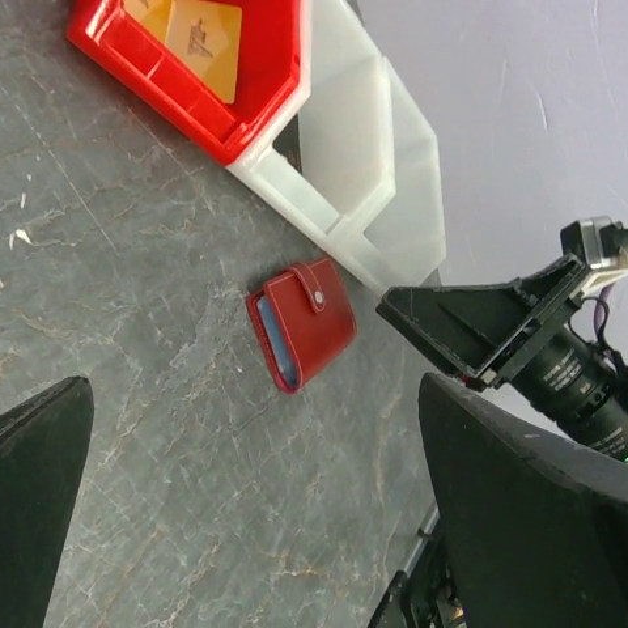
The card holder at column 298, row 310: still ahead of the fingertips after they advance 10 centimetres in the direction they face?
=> yes
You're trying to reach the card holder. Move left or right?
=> right
